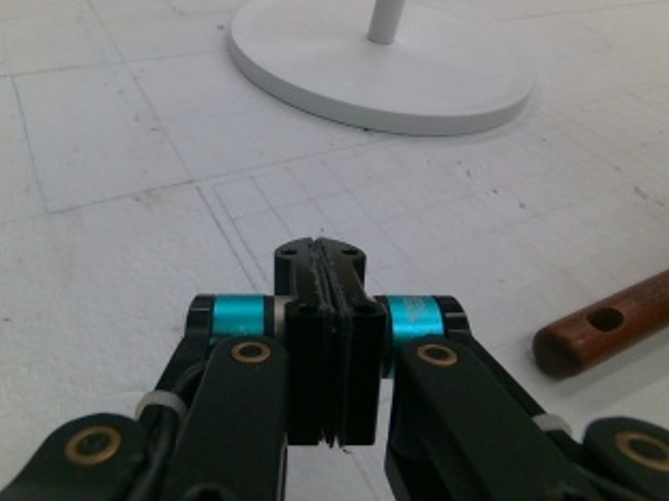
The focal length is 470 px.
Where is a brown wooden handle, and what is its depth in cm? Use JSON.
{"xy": [584, 337], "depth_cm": 15.9}
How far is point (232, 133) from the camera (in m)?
0.246
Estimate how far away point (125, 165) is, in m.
0.219
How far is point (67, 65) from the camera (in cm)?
28.1
